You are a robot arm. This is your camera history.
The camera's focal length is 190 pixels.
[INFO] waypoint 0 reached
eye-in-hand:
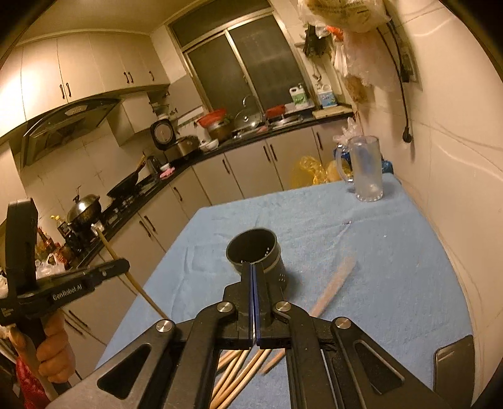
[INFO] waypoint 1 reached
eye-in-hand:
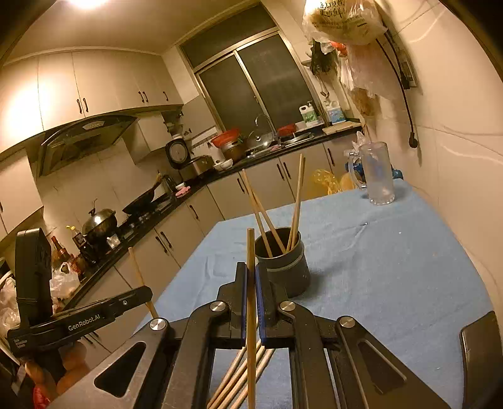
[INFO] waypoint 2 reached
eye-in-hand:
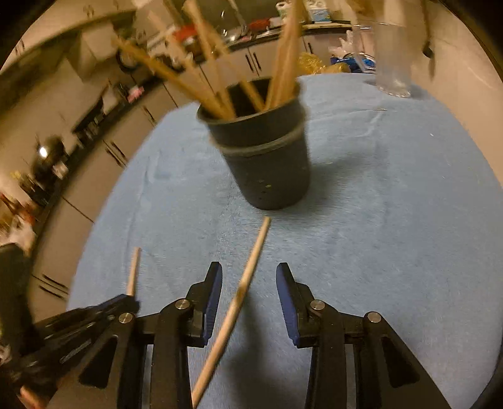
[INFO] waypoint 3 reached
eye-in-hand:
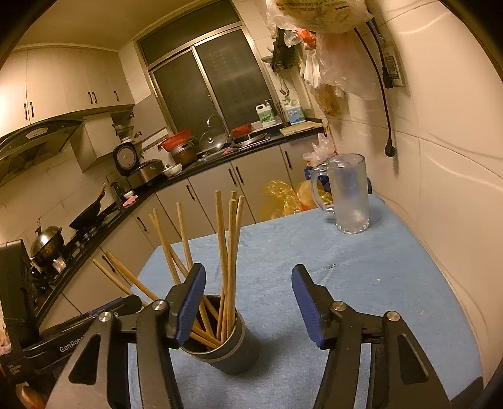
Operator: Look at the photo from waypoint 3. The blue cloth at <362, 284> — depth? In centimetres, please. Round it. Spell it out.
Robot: twenty-six centimetres
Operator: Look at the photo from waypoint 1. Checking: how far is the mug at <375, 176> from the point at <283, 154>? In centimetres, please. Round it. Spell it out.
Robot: one hundred ten centimetres
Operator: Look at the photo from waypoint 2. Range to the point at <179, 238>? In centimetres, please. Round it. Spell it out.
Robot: twenty centimetres
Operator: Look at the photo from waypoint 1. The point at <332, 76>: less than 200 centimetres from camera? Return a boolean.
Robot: true
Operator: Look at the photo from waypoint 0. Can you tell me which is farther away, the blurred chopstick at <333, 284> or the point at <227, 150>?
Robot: the point at <227, 150>
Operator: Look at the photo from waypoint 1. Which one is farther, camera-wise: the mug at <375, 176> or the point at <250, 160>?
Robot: the point at <250, 160>
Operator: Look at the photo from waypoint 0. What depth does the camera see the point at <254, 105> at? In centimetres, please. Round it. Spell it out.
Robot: one hundred seventy-seven centimetres
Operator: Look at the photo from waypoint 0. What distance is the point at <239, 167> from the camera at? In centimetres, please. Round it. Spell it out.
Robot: one hundred fifty-seven centimetres
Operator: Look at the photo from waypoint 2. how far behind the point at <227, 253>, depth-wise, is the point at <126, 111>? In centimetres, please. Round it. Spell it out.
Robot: seventy-one centimetres
